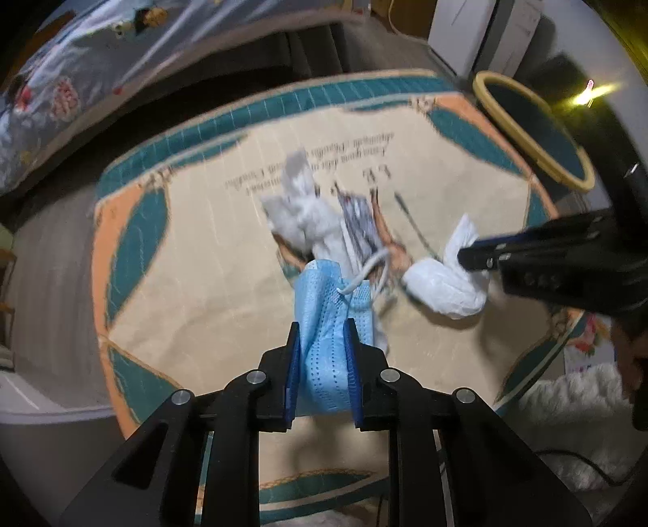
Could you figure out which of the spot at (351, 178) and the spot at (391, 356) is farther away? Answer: the spot at (351, 178)
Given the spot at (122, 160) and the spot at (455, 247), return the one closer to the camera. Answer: the spot at (455, 247)
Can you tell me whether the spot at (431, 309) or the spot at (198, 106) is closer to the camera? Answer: the spot at (431, 309)
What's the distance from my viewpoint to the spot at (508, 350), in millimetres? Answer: about 156 millimeters
